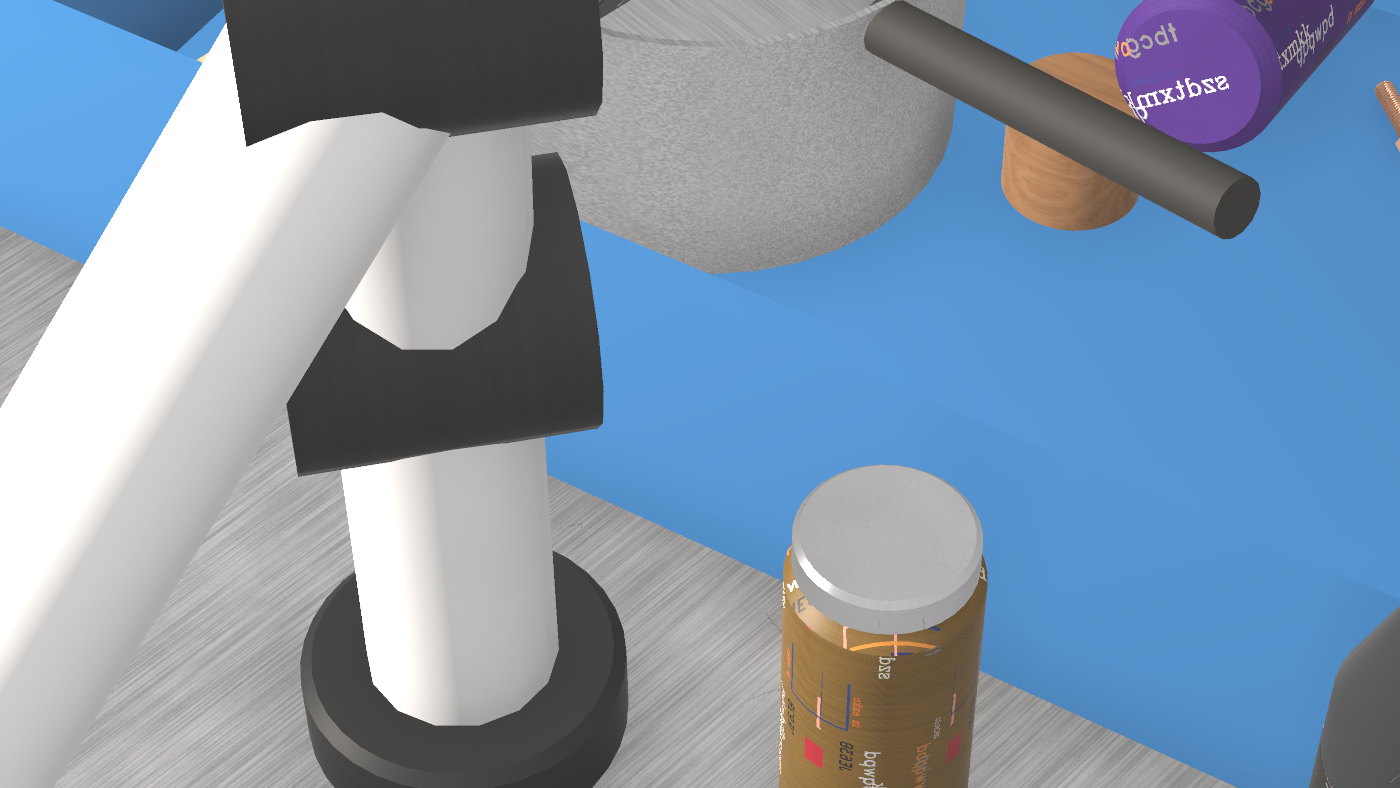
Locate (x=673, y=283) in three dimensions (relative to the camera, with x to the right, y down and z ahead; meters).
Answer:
(-0.009, -0.036, 0.981)

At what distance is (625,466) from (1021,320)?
17.2 centimetres

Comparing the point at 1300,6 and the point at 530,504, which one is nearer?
the point at 530,504

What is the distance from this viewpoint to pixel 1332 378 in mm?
1110

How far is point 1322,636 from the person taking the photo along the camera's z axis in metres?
0.919

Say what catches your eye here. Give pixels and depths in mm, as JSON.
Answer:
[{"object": "jar", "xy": [881, 633], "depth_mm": 880}]

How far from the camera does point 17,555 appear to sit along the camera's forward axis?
0.755m

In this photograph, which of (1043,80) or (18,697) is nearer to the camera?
(18,697)

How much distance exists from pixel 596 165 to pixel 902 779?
295 mm

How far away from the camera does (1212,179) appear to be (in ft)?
3.194

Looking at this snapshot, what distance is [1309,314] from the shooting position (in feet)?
3.715

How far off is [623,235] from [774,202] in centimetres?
6.0

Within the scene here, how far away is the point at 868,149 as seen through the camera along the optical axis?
1.128 meters

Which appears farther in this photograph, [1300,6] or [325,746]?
[1300,6]

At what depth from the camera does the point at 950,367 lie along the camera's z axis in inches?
43.91

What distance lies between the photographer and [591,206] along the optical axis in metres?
1.138

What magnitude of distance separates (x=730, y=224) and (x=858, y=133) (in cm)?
5.9

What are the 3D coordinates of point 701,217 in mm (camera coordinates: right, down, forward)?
(1, -66, 1127)
